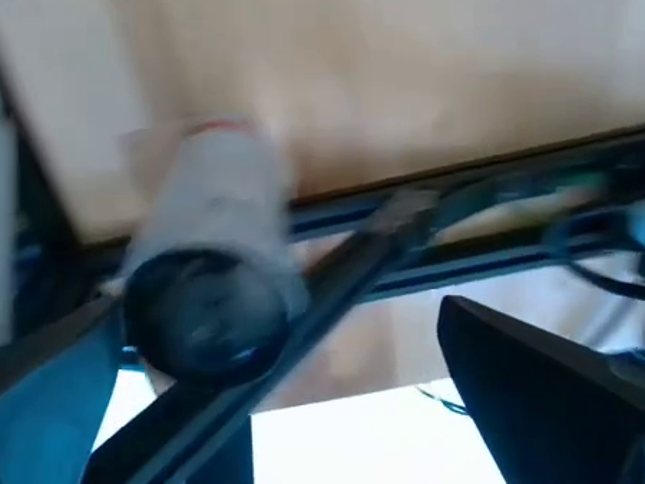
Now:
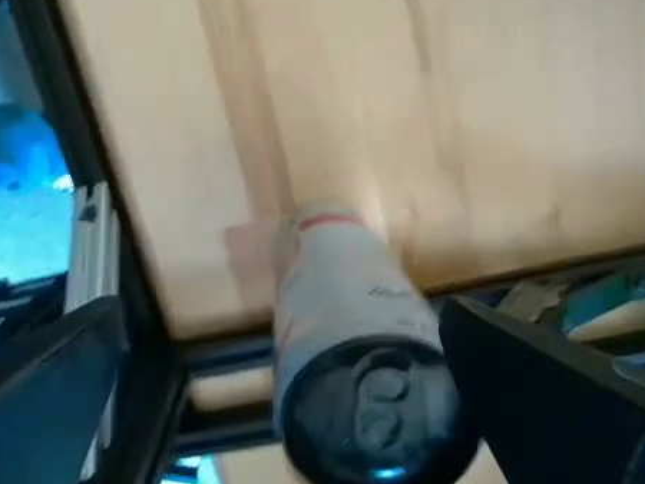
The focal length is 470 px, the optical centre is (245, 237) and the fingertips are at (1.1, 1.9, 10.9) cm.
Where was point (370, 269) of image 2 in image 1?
[225, 180]
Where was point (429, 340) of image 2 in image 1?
[254, 248]
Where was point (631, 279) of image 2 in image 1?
[497, 185]
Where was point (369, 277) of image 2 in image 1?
[219, 187]
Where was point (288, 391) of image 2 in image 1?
[127, 296]
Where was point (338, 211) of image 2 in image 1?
[233, 116]
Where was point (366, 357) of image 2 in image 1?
[191, 265]
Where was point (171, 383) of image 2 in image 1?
[74, 285]
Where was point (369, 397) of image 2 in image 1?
[196, 299]
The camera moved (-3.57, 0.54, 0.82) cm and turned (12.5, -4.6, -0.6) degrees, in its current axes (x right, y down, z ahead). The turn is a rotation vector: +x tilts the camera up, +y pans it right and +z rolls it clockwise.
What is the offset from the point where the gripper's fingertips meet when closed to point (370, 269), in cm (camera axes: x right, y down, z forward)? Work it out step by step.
Match in image 1: (225, 180)
Lens distortion: small
Corrected for the turn = (225, 180) rotated by (-12.5, 4.6, 0.6) degrees = (263, 283)
Shift in x = 263 − 370 = -107 px
Pixels from centre = 263 − 245 = 18 px
Depth = (focal length × move right − pixels from centre × move ahead) / shift = (470 × (-3.57) − 18 × 0.82) / (-107) = (-1677.9 − 14.76) / (-107) = -1692.66 / (-107) = 15.8 cm
Right of the camera = (x − centre x) × depth / focal length = (370 − 245) × 15.8 / 470 = 4.2 cm
Down from the camera = (y − centre y) × depth / focal length = (269 − 237) × 15.8 / 470 = 1.1 cm
From the fingertips = (right, down, depth) − fingertips = (4.2, 1.1, 15.8) − (1.1, 1.9, 10.9) = (3.1, -0.8, 4.9) cm
Between the fingers? no
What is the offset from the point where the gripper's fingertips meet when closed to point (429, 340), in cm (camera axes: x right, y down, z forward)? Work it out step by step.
Match in image 1: (254, 248)
Lens distortion: small
Corrected for the turn = (254, 248) rotated by (-12.5, 4.6, 0.6) degrees = (292, 353)
Shift in x = 292 − 429 = -137 px
Pixels from centre = 292 − 245 = 47 px
Depth = (focal length × move right − pixels from centre × move ahead) / shift = (470 × (-3.57) − 47 × 0.82) / (-137) = (-1677.9 − 38.54) / (-137) = -1716.44 / (-137) = 12.5 cm
Right of the camera = (x − centre x) × depth / focal length = (429 − 245) × 12.5 / 470 = 4.9 cm
Down from the camera = (y − centre y) × depth / focal length = (340 − 237) × 12.5 / 470 = 2.7 cm
From the fingertips = (right, down, depth) − fingertips = (4.9, 2.7, 12.5) − (1.1, 1.9, 10.9) = (3.8, 0.8, 1.6) cm
Between the fingers? maybe
